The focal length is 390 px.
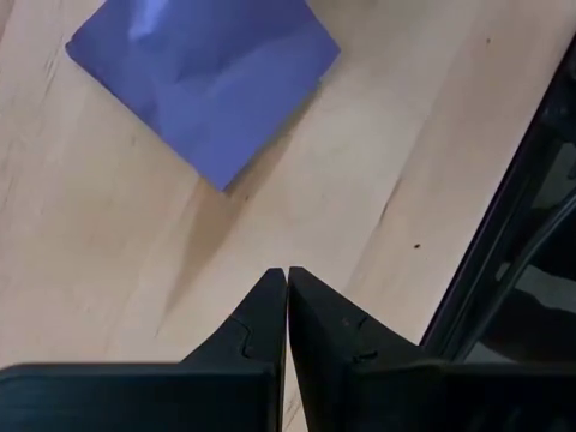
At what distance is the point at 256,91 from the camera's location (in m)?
0.156

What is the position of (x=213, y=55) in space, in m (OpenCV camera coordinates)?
(-0.029, -0.062, 0.149)

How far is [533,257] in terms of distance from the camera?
19.0 centimetres

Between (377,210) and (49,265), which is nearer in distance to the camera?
(49,265)

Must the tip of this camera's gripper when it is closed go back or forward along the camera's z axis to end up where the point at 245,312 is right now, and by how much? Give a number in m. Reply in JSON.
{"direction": "back", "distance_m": 0.034}

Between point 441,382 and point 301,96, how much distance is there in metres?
0.140

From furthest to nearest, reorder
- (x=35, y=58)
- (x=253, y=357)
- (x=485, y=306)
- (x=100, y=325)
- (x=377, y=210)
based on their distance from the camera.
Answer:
1. (x=485, y=306)
2. (x=377, y=210)
3. (x=100, y=325)
4. (x=35, y=58)
5. (x=253, y=357)

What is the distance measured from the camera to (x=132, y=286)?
0.514 ft

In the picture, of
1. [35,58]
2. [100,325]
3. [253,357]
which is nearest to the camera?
[253,357]

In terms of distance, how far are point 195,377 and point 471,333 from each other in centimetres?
20.4

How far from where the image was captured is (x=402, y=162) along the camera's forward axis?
0.593 ft

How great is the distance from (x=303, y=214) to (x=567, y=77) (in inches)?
5.46

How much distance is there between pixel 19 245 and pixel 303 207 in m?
0.115

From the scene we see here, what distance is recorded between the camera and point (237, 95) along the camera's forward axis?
154 mm

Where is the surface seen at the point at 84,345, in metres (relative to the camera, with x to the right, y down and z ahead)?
(-0.085, 0.054, 0.155)

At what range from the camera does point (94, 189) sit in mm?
146

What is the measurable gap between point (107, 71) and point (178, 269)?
82mm

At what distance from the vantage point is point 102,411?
1.37 inches

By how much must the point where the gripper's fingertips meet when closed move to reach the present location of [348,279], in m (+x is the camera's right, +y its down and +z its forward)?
(0.026, 0.009, 0.074)

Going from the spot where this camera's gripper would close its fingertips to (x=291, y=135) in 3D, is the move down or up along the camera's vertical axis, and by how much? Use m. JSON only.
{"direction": "up", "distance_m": 0.054}

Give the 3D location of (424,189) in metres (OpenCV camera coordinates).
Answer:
(0.063, -0.013, 0.186)

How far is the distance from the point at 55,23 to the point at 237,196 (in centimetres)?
9.2

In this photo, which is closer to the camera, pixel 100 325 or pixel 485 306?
pixel 100 325

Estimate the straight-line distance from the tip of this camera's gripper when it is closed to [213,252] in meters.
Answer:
0.064

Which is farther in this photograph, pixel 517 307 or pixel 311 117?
pixel 517 307

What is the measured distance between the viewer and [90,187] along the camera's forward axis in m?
0.146

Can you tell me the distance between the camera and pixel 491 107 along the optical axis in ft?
0.617
